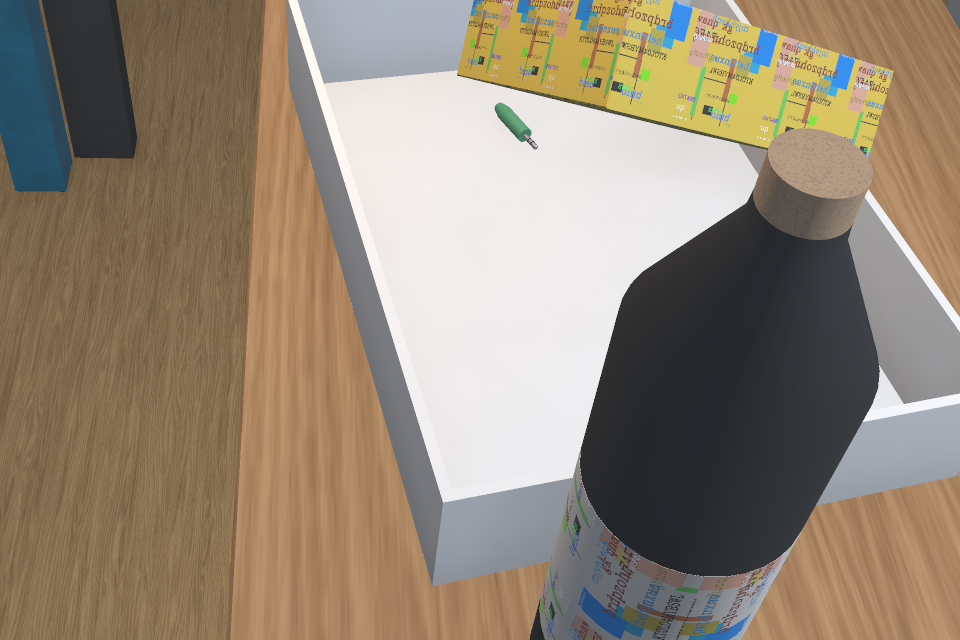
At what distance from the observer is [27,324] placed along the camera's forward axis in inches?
73.35

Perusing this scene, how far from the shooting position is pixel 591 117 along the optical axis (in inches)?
32.84

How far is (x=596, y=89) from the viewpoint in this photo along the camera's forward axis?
0.607 metres

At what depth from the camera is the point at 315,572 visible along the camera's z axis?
582 mm

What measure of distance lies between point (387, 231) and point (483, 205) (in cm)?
6.7

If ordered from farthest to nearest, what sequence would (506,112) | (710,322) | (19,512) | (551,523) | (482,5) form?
1. (19,512)
2. (506,112)
3. (482,5)
4. (551,523)
5. (710,322)

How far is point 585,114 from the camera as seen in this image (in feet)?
2.742

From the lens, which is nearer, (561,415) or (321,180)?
(561,415)

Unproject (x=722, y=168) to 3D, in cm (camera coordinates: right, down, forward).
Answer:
(16.5, -10.3, 81.1)

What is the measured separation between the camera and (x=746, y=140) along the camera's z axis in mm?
649

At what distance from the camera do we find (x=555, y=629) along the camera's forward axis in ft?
1.672

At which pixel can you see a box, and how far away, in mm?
[673, 68], 612 mm

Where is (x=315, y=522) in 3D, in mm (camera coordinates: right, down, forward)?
(-83, 102, 601)

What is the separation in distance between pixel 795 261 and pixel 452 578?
0.979 ft

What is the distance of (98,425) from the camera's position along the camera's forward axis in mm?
1750

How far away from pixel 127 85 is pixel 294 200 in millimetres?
1439

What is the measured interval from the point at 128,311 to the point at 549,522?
4.799 feet

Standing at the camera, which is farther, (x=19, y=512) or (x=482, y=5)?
(x=19, y=512)
